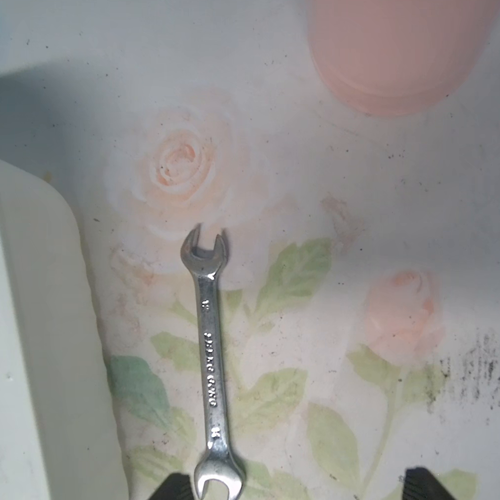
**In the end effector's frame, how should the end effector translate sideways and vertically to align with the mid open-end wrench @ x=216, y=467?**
It's 42 millimetres left and 84 millimetres down.

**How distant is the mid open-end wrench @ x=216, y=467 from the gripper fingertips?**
116 millimetres from the fingertips.

